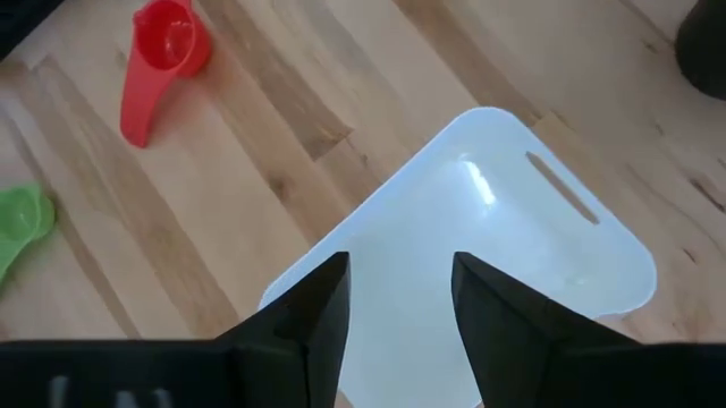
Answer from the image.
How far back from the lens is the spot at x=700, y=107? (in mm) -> ~253 millimeters
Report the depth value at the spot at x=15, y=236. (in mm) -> ~338 millimeters
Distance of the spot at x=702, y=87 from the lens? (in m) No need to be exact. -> ~0.25 meters
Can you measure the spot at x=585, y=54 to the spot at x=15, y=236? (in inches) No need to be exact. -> ~20 inches
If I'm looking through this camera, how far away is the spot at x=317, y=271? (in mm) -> ~89 millimeters
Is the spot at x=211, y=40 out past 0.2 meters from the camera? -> yes
